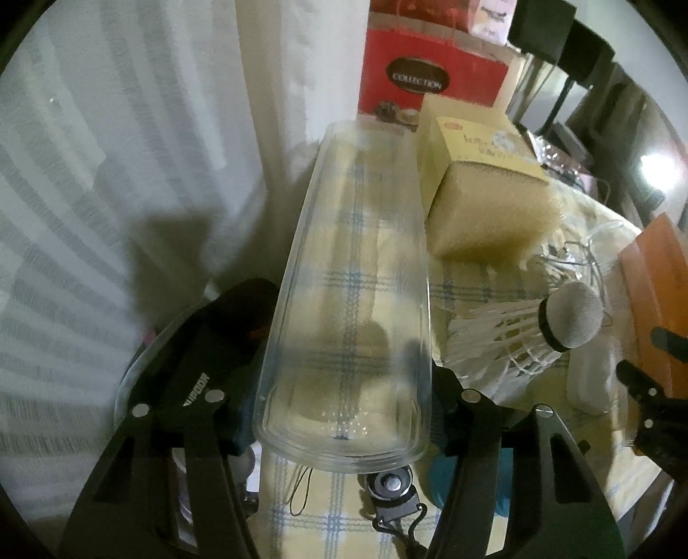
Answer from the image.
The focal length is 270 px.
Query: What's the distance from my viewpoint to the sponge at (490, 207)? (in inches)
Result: approximately 4.6 inches
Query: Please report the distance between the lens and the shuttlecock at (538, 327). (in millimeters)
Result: approximately 83 millimeters
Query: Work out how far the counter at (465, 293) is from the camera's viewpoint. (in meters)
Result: approximately 0.151 meters
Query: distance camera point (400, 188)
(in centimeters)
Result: approximately 17.4 centimeters
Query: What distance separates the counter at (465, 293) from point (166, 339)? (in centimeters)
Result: approximately 32.7 centimeters
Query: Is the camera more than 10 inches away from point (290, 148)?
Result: no
